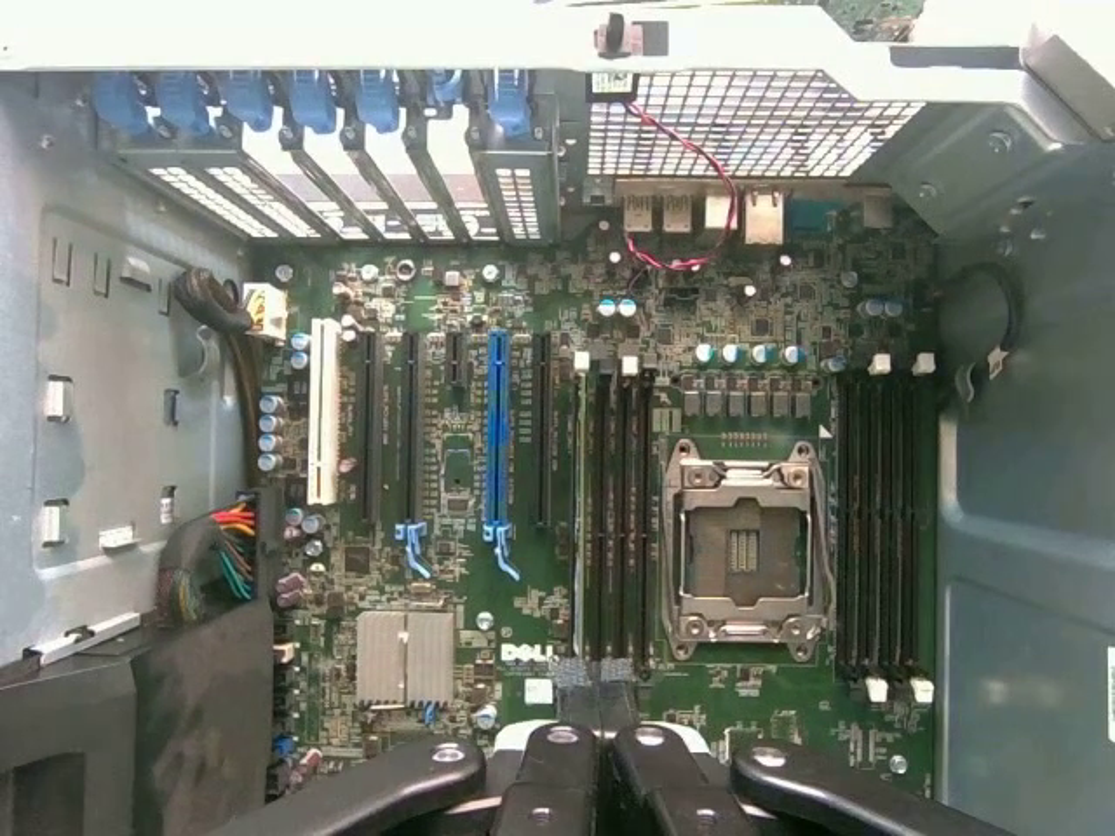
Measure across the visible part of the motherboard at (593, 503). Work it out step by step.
Actual span ≈ 30.7 cm
Endpoints: (287, 509), (935, 497)
Span in the image = sqrt((935 - 287)^2 + (509 - 497)^2) = 648 px
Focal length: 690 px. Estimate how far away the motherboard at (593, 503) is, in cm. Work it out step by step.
Distance = focal length * actual span / span in the image = 690 * 30.7 / 648 = 32.7 cm
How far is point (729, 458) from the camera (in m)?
0.33
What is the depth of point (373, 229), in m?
0.31
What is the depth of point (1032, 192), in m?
0.23
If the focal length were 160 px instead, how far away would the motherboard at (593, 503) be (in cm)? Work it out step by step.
Distance = focal length * actual span / span in the image = 160 * 30.7 / 648 = 7.6 cm
